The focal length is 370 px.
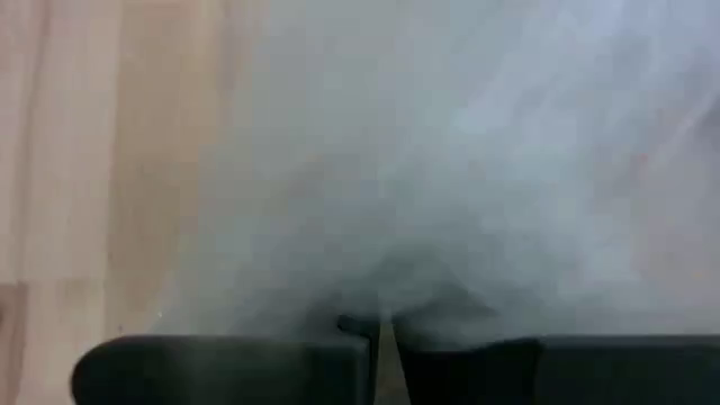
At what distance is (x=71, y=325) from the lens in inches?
6.08

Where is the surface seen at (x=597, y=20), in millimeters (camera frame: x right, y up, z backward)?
(90, 69, -136)

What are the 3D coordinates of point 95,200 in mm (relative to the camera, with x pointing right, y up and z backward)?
(-121, 1, -165)

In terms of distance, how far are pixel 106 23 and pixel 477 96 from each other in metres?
0.184

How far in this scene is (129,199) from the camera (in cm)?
16.7

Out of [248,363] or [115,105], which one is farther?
[115,105]

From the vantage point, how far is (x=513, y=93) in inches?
5.39

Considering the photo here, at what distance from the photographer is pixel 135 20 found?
7.19 inches

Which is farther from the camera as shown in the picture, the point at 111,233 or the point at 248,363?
the point at 111,233

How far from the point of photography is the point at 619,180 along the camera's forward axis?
13.7 centimetres

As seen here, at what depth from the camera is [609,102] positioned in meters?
0.138

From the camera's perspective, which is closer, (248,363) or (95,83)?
(248,363)

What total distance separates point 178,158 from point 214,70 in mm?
49

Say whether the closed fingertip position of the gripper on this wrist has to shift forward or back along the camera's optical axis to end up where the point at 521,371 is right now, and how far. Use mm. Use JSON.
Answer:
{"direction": "back", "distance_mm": 71}

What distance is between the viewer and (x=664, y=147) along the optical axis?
0.137 m

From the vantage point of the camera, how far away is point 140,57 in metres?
0.179

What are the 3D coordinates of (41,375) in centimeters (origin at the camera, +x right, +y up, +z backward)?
(-13.2, -7.1, -15.0)

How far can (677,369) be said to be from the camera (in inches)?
1.44

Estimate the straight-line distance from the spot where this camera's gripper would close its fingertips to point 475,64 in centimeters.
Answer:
8.3

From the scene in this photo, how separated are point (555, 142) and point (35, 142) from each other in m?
0.225

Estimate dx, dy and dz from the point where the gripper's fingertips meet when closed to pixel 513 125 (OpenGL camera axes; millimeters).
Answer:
(47, 48, -27)

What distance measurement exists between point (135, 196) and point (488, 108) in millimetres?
159

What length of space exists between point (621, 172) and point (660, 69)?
0.138 ft

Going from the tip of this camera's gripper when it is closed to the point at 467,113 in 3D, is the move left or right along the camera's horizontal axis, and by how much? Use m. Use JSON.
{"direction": "right", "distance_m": 0.030}

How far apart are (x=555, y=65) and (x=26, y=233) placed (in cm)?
23.1
